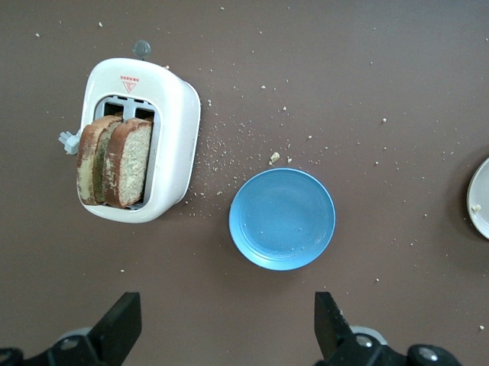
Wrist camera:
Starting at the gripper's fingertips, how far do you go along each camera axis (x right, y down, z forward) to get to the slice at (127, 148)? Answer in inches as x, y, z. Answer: (-4.9, -4.1, 6.6)
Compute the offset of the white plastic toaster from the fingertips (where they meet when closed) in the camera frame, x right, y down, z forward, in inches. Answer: (-5.2, -7.4, 8.4)
